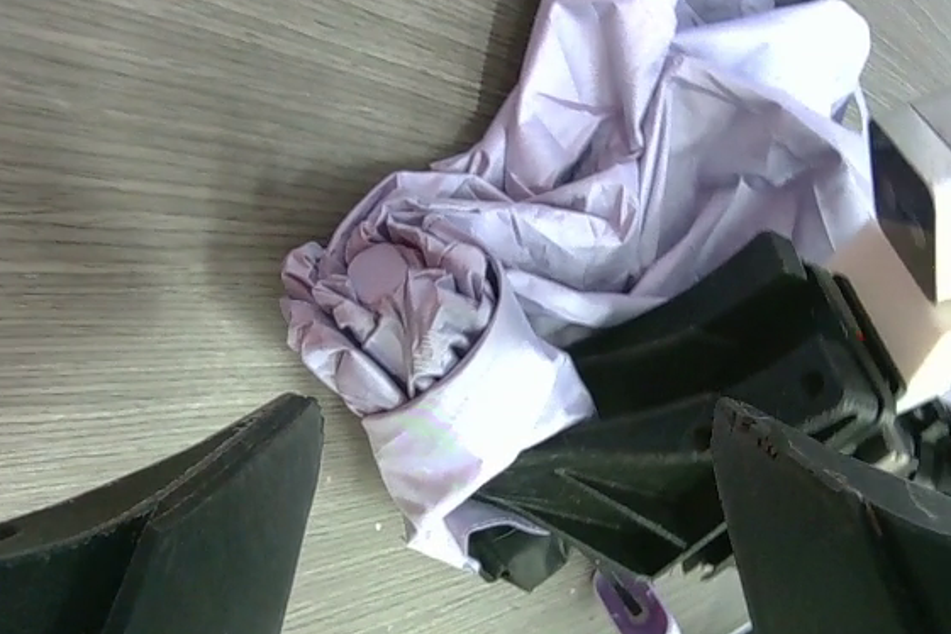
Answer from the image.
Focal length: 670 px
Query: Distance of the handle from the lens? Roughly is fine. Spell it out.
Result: Thirteen inches
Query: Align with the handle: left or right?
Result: Right
